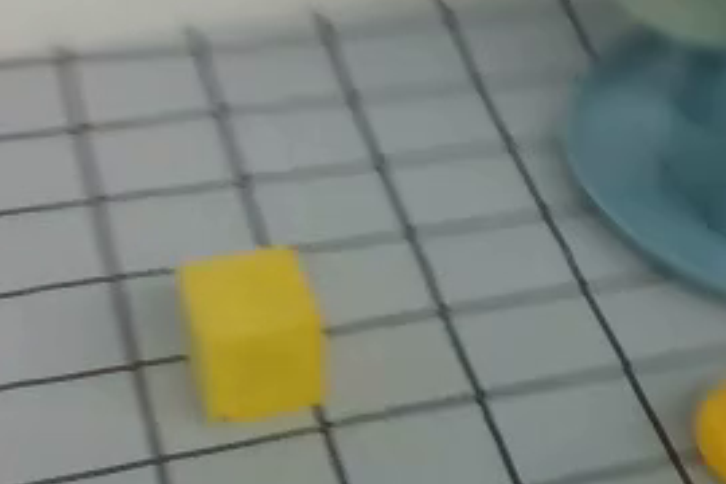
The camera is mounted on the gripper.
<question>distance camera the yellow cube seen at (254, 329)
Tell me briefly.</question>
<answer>The range from the camera to the yellow cube seen at (254, 329) is 18.2 inches.</answer>
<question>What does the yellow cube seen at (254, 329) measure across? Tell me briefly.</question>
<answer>The real width of the yellow cube seen at (254, 329) is roughly 1.4 inches.</answer>
